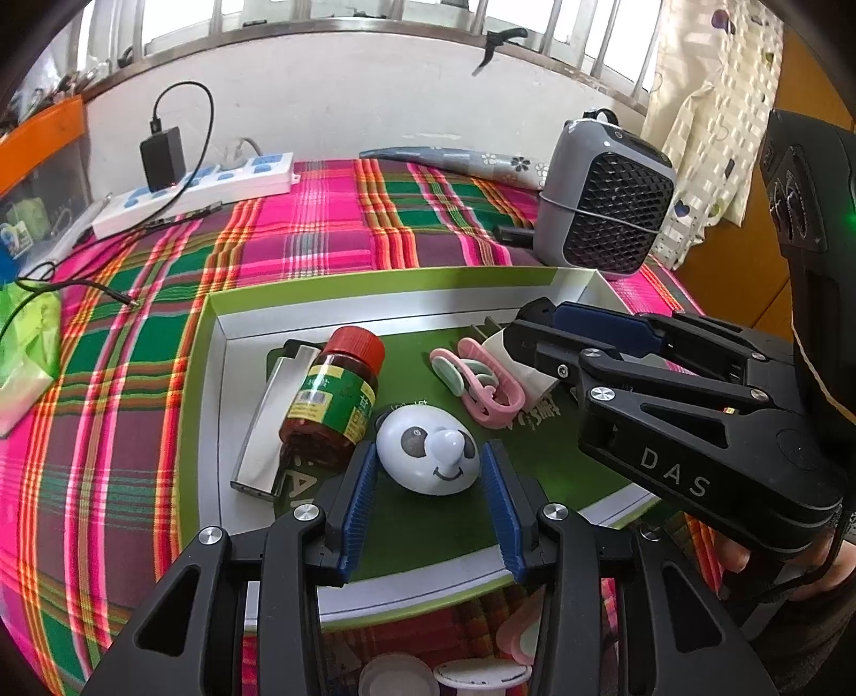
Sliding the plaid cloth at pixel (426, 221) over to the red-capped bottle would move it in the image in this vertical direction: down.
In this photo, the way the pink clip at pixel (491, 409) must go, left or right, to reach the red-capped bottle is left.
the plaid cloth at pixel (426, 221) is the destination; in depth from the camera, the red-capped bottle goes farther
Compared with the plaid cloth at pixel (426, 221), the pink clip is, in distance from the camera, closer.
